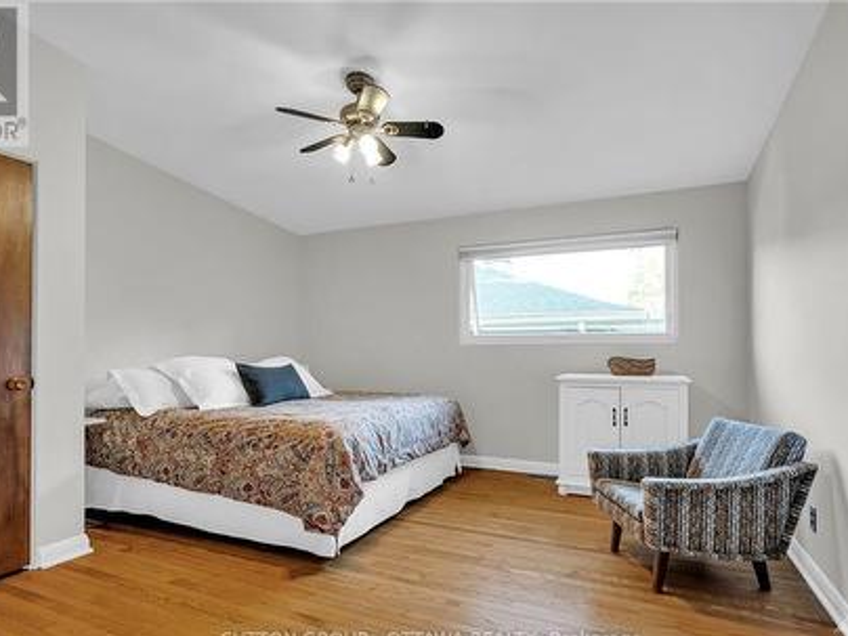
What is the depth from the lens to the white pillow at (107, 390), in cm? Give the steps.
Edges: (84, 403), (129, 403)
Physical size parallel to the image plane ≈ 31.1 cm
Apparent size = 129 - 84 = 45 px
Focal length ≈ 490 px
Distance from the camera = focal length * physical size / apparent size = 490 * 31.1 / 45 = 338.6 cm
